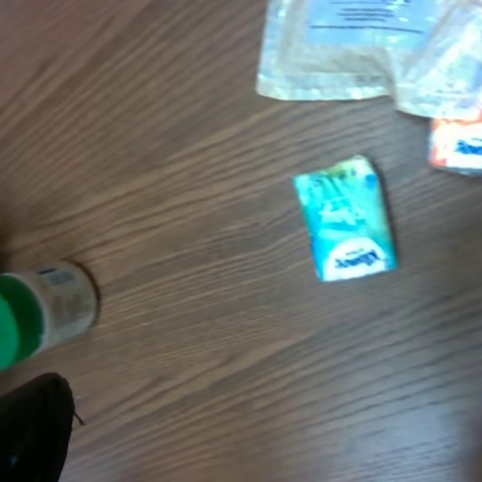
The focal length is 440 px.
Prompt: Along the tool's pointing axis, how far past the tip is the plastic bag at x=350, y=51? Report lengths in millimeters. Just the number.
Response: 213

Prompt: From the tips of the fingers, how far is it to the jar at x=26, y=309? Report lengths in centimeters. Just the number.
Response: 28.8

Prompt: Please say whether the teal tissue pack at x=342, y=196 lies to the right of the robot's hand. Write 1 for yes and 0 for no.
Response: 1

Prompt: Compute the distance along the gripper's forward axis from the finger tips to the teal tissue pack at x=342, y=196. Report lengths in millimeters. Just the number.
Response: 182

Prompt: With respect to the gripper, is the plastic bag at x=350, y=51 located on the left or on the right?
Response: right

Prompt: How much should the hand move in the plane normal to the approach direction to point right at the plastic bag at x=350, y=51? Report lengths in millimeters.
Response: right: 39, up: 66

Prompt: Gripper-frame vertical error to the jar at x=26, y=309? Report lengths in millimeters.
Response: down: 106

